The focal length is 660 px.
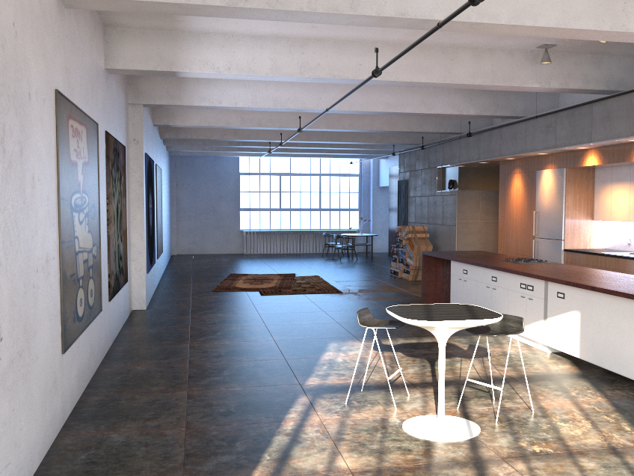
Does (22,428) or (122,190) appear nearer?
(22,428)

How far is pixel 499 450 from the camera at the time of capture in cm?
479

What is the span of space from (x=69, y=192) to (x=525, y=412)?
439cm

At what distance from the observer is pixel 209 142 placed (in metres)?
18.8

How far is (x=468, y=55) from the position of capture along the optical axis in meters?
9.13

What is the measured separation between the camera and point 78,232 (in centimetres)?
624

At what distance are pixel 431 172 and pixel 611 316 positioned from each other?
33.0 feet

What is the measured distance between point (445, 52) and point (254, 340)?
4682 mm

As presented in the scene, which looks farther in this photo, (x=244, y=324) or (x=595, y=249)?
(x=595, y=249)

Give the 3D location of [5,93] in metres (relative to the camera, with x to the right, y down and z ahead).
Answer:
(-1.81, -0.83, 3.92)

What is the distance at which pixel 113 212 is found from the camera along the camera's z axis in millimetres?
8874

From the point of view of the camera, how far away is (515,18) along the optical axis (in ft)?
20.2

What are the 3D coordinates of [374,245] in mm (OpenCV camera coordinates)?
(2210, 302, 25167)

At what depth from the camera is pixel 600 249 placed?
1120cm

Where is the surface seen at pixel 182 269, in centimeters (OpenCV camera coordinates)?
(-376, 87, 1868)

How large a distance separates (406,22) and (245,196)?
62.1 feet

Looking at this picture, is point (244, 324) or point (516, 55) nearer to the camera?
point (516, 55)

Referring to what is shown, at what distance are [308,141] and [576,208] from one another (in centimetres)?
808

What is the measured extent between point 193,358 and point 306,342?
5.20 ft

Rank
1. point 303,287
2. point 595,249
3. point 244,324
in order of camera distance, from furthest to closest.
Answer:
1. point 303,287
2. point 595,249
3. point 244,324

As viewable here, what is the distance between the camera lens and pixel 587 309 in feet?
23.2

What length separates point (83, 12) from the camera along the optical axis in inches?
265

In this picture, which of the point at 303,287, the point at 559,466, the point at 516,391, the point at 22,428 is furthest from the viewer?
the point at 303,287
